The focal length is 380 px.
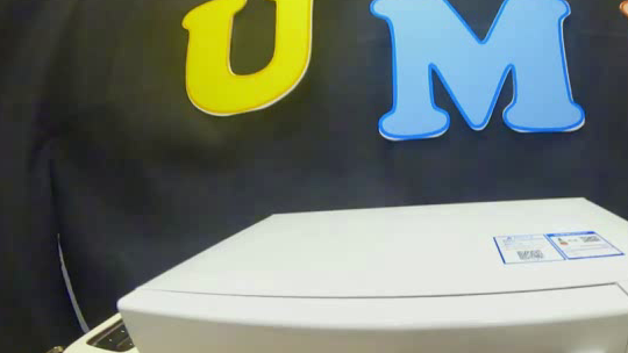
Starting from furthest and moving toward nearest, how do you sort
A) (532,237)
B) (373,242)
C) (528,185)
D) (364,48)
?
(364,48)
(528,185)
(373,242)
(532,237)

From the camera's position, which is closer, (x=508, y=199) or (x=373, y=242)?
(x=373, y=242)

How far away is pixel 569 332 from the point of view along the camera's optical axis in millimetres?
126

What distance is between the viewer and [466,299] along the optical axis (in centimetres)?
15.8

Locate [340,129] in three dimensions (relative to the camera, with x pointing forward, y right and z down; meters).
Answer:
(0.654, 0.042, -0.093)

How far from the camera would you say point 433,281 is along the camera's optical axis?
0.183 metres

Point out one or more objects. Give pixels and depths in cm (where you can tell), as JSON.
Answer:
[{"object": "black cloth wall", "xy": [28, 155]}, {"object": "microwave", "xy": [422, 329], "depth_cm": 14.8}]

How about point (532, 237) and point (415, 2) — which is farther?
point (415, 2)

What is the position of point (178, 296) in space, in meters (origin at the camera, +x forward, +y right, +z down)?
(0.217, -0.089, 0.078)

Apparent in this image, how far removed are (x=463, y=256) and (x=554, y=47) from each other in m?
0.531

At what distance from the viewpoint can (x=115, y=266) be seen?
2.624 feet

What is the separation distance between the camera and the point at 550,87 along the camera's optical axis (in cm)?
52.6

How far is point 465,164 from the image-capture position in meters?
0.585

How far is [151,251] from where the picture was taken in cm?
77.6

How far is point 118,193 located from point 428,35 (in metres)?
0.722

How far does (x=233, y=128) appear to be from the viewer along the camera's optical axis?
71.6 cm

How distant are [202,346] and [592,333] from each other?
20.9cm

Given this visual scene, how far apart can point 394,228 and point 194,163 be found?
21.33 inches
